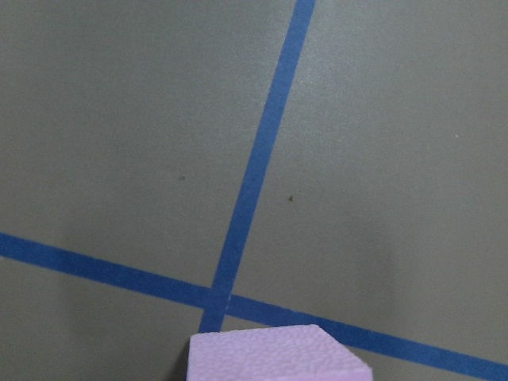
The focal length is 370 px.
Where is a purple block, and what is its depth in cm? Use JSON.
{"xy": [294, 352], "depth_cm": 13.9}
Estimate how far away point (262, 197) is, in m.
0.182
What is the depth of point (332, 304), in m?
0.182
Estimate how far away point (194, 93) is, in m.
0.181
